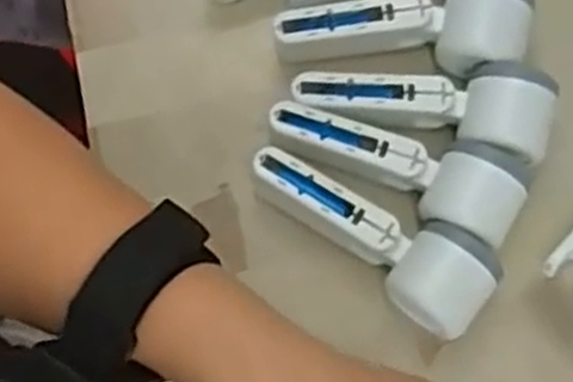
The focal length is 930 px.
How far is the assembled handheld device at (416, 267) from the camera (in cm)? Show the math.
Edges: (262, 147), (482, 312)
True size ~ 17.5 cm
Size in the image = sqrt((482 - 262)**2 + (312 - 147)**2) = 275 px
Depth = focal length * true size / size in the image = 930 * 17.5 / 275 = 59.2 cm
